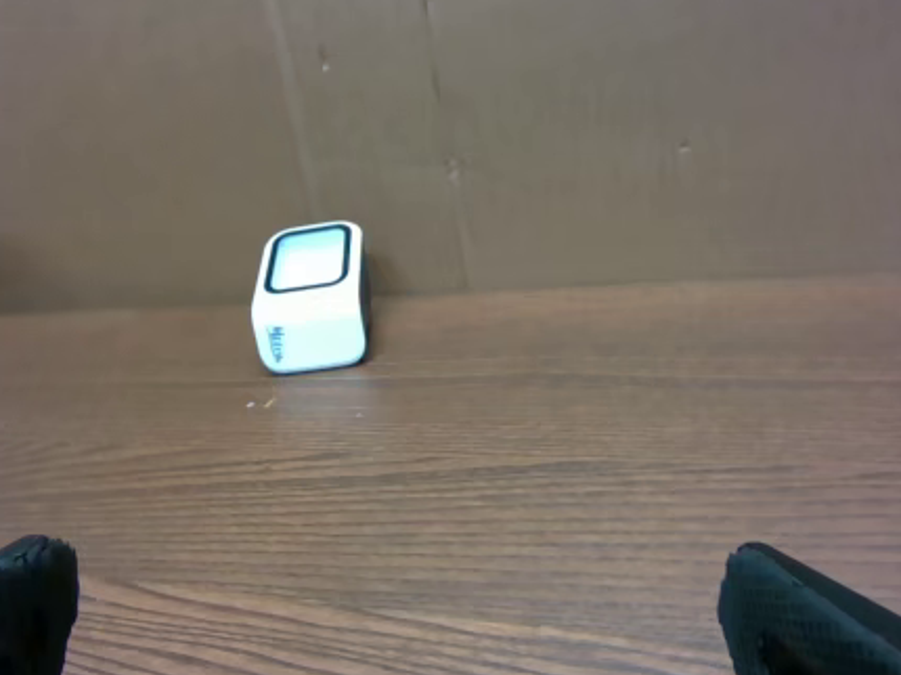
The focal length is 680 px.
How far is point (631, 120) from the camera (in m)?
0.542
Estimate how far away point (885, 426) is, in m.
0.376
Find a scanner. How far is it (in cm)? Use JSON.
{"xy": [311, 296], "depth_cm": 54.4}
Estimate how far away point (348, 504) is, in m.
0.398
